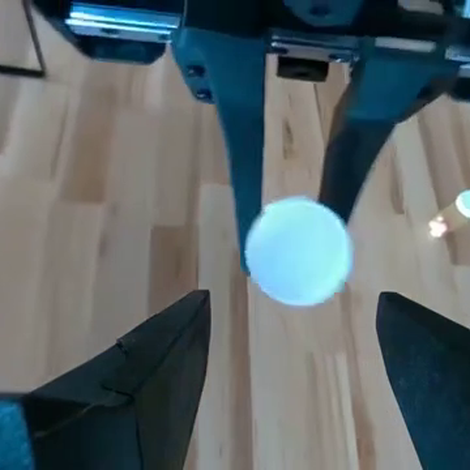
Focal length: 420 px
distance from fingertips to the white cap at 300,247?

About 1.9 centimetres from the white cap at 300,247.

